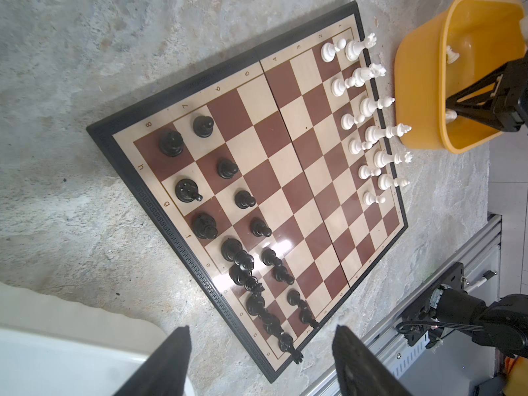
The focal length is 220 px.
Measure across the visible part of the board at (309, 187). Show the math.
Physical size: about 29.6 cm
Edge pixels: (220, 64), (369, 270)
Size in the image = sqrt((369 - 220)^2 + (270 - 64)^2) = 254 px
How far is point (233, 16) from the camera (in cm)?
20.0
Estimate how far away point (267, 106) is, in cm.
20.8
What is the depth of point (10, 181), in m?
0.147
